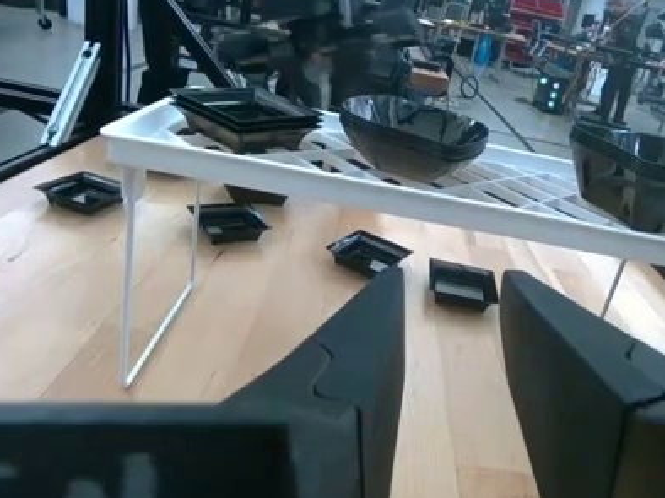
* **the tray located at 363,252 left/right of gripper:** Left
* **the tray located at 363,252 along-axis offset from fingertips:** 37.4 cm
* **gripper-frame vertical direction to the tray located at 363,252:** Down
